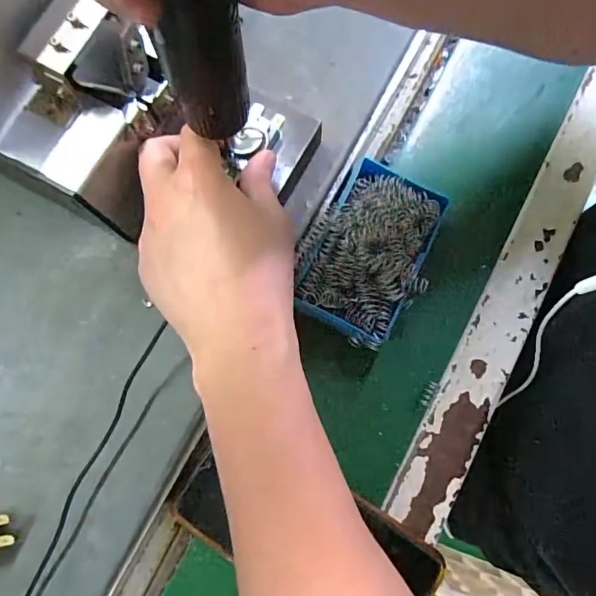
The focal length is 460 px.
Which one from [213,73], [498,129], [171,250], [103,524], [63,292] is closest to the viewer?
[213,73]

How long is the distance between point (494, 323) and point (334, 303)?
118 mm

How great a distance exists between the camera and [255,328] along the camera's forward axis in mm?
205

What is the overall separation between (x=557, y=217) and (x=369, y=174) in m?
0.146

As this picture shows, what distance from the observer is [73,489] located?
0.908 ft

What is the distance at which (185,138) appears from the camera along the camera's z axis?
0.748 feet

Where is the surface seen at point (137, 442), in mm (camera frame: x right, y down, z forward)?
(-98, 88, 282)

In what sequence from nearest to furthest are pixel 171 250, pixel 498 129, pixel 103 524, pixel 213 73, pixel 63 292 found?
pixel 213 73 < pixel 171 250 < pixel 103 524 < pixel 63 292 < pixel 498 129

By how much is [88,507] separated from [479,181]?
35.9 cm

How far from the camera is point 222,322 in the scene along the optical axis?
0.680 feet

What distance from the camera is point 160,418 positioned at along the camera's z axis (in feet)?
0.949

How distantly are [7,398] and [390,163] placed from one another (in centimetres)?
31.8

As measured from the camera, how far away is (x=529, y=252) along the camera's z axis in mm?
335

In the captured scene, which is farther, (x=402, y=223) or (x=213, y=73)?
(x=402, y=223)

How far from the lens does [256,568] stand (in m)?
0.190

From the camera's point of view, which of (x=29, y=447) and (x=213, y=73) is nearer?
(x=213, y=73)

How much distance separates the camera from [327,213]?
311 mm

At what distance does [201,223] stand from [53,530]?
0.681 ft

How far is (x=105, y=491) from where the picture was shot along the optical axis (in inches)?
10.84

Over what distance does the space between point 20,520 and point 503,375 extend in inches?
12.59

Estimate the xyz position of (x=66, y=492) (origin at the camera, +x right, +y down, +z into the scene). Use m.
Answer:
(-0.139, 0.116, 0.277)

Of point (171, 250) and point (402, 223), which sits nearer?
point (171, 250)

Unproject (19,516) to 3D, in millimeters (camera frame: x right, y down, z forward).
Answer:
(-166, 130, 275)
